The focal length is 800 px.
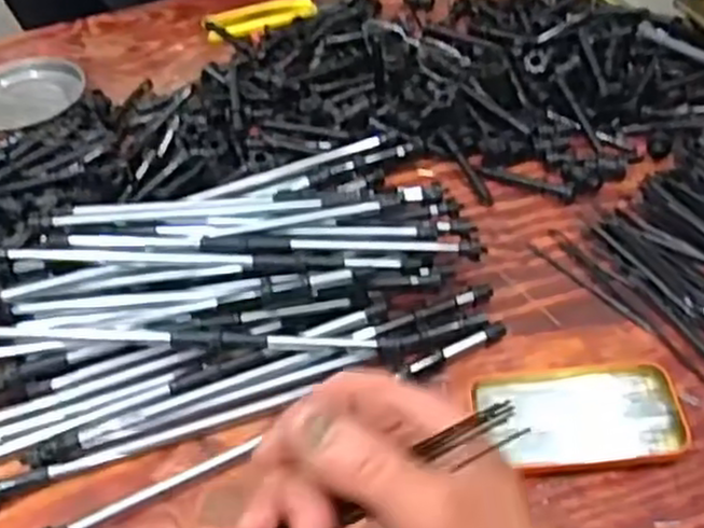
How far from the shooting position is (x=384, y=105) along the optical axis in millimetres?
788

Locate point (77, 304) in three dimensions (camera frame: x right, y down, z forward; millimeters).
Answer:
(-221, 33, 656)

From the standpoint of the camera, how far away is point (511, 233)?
2.294 ft

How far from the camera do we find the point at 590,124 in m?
0.764

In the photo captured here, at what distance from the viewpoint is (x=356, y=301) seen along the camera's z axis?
2.054 ft

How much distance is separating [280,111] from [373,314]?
0.288 meters

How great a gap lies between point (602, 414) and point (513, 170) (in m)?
0.276

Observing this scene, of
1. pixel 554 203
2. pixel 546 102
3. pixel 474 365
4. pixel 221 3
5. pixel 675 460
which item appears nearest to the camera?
pixel 675 460

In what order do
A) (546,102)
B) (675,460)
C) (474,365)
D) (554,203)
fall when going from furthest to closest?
(546,102)
(554,203)
(474,365)
(675,460)

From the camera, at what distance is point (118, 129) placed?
0.833 meters

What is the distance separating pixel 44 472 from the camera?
0.566 meters

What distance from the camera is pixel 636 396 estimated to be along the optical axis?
56.1 centimetres

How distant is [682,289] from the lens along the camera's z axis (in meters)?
0.621

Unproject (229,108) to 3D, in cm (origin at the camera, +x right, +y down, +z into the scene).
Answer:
(-12.5, -15.9, 82.5)

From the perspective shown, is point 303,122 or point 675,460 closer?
point 675,460

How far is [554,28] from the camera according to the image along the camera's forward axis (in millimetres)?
825

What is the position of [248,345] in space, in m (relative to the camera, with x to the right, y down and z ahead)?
(-0.077, 0.061, 0.601)

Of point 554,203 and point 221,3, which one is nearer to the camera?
point 554,203

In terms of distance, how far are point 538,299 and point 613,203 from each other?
126mm

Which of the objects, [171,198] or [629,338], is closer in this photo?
[629,338]

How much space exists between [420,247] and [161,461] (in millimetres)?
257

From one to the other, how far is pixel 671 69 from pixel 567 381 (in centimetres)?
40.3

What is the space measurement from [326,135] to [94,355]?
1.040 feet
